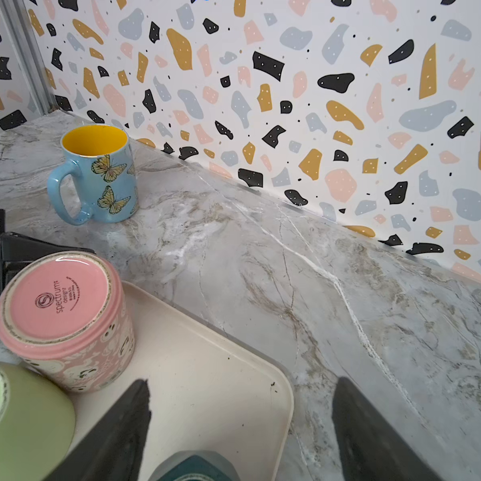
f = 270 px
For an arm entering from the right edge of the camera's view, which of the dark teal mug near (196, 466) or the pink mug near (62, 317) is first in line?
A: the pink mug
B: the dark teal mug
B: the dark teal mug
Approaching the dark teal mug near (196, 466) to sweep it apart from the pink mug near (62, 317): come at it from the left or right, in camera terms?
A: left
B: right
A: left
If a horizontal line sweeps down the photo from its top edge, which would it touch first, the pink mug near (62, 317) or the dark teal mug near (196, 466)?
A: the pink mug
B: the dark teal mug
A: the pink mug
